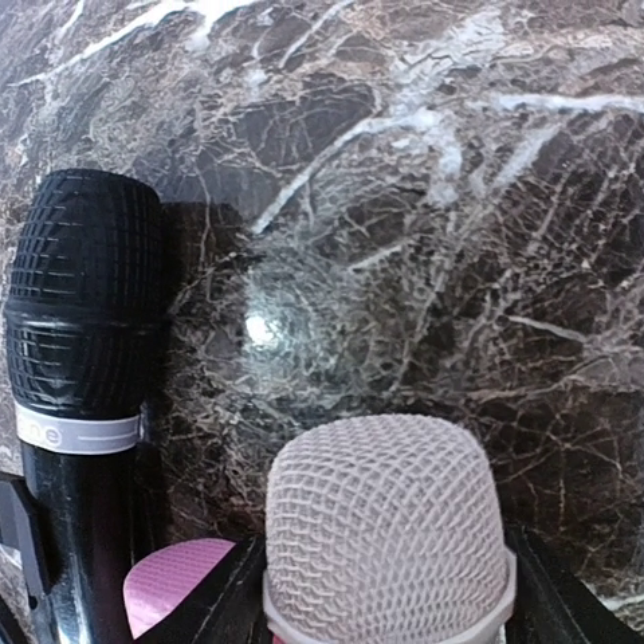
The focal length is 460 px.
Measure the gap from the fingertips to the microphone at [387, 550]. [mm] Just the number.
31
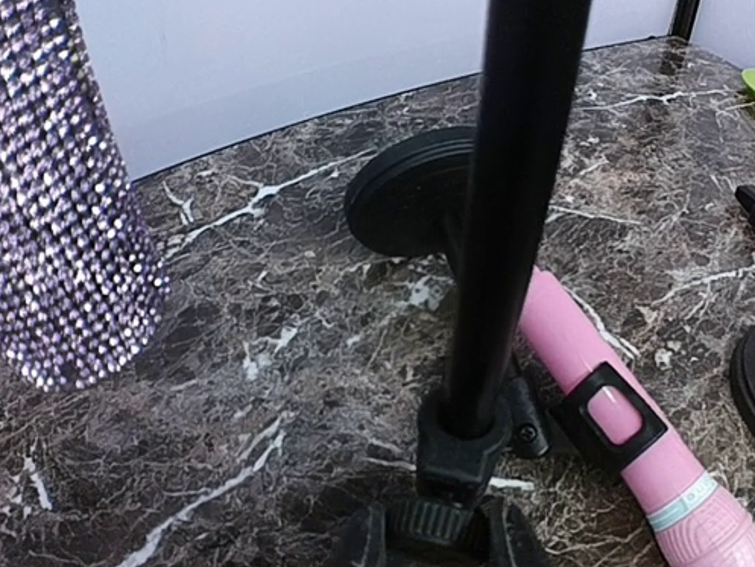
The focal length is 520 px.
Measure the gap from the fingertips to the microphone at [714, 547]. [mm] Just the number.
165
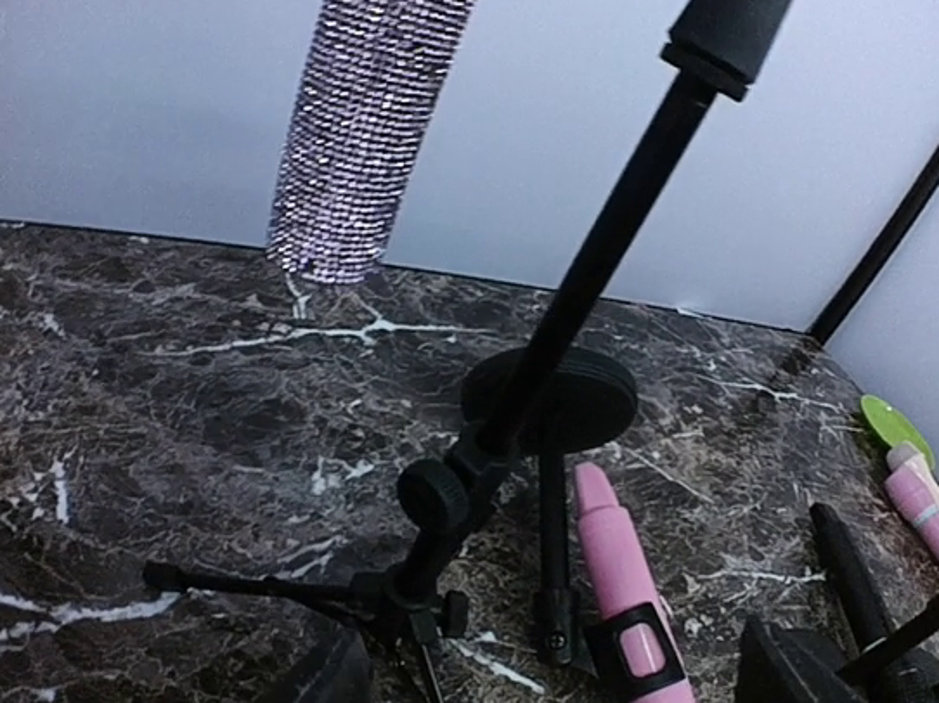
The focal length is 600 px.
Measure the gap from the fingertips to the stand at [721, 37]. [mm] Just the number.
119
